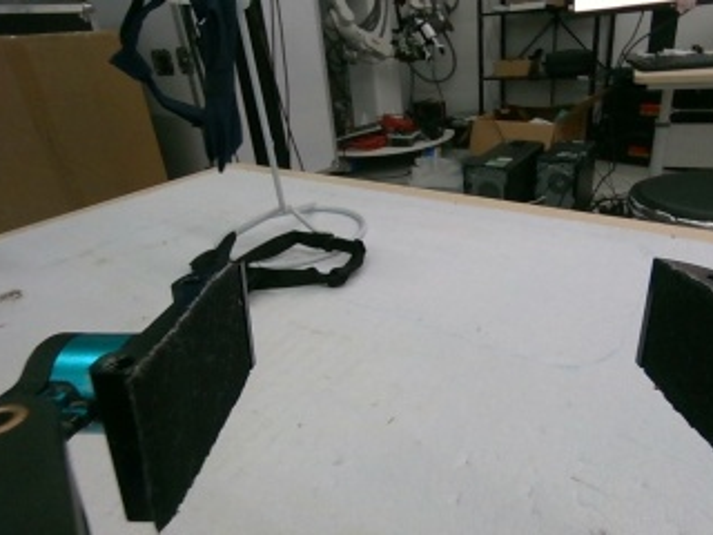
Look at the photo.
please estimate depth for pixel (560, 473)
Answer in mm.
It's roughly 193mm from the lens.
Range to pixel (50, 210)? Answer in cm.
It's 182.5cm away.
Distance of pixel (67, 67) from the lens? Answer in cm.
It's about 176.0cm away.
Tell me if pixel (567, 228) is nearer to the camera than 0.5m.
yes
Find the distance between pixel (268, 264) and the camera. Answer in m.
I'd estimate 0.409m.
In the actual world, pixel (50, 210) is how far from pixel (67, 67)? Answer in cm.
Close to 50.5cm.
